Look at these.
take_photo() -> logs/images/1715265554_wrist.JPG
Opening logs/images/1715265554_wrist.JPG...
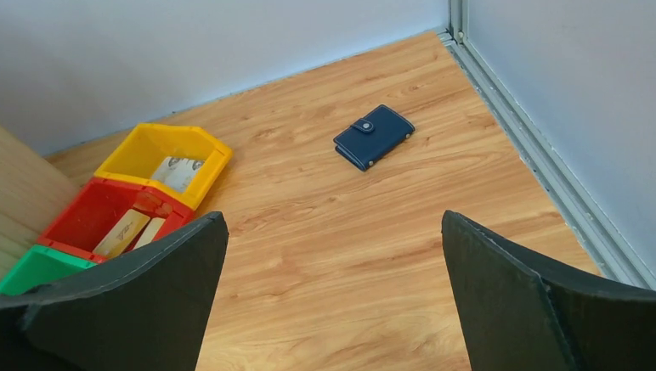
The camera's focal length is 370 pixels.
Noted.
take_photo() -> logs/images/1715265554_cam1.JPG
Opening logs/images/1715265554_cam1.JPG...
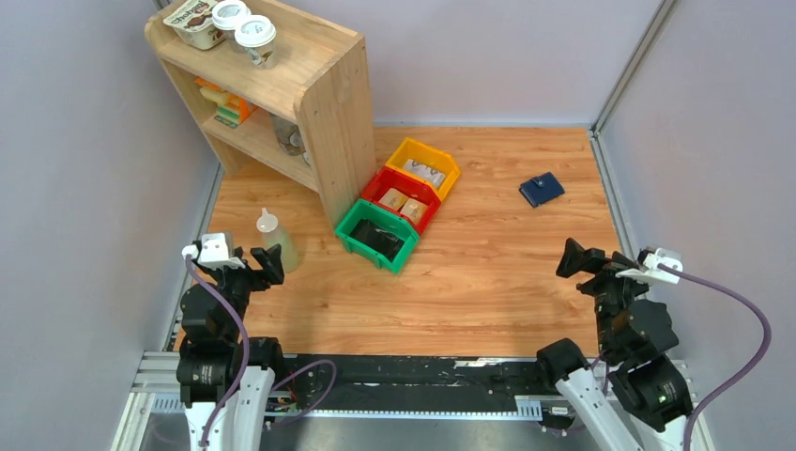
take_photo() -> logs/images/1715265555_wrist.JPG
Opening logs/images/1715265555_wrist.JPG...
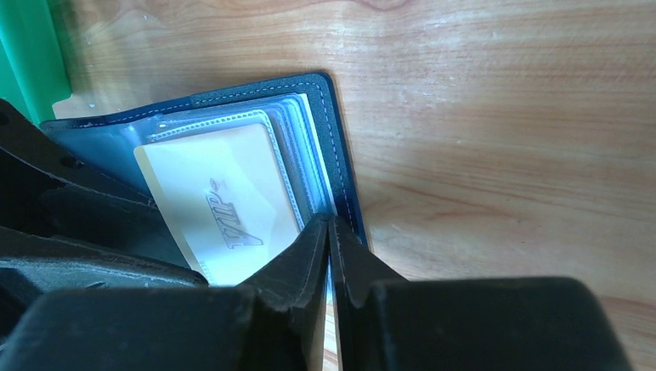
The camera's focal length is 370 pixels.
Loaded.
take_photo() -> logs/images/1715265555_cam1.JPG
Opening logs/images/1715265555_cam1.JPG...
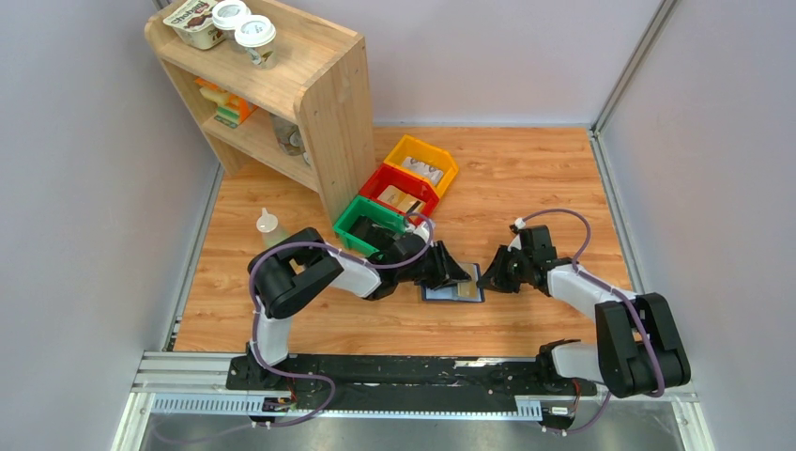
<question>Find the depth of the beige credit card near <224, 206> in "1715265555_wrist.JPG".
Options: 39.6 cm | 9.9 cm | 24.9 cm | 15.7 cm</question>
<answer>15.7 cm</answer>
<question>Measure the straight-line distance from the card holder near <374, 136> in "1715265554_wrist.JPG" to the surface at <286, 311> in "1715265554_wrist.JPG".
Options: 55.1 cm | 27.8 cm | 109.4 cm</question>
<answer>27.8 cm</answer>
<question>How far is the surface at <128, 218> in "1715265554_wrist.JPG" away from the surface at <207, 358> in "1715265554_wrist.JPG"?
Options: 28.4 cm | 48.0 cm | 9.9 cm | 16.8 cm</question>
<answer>28.4 cm</answer>
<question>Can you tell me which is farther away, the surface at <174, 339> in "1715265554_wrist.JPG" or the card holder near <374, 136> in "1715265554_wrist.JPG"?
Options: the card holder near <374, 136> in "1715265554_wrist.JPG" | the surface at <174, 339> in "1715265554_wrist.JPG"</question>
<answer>the card holder near <374, 136> in "1715265554_wrist.JPG"</answer>
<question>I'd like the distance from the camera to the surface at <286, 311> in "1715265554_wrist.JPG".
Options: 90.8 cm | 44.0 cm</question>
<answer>44.0 cm</answer>
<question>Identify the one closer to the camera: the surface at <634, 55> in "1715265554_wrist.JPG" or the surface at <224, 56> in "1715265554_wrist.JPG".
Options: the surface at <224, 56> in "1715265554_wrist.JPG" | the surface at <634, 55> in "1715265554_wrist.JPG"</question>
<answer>the surface at <634, 55> in "1715265554_wrist.JPG"</answer>
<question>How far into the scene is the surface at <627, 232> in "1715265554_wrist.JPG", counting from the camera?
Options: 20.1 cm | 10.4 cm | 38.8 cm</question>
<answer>38.8 cm</answer>
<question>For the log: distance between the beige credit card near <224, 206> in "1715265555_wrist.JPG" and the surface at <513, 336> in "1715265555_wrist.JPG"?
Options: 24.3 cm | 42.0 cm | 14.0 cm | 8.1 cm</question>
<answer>14.0 cm</answer>
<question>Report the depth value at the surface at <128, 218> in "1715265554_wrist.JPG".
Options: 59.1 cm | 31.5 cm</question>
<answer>59.1 cm</answer>
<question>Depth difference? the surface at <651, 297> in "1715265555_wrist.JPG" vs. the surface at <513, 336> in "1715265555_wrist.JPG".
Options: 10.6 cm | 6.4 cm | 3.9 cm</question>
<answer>6.4 cm</answer>
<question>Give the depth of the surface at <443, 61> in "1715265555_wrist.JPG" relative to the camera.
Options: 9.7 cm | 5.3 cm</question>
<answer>9.7 cm</answer>
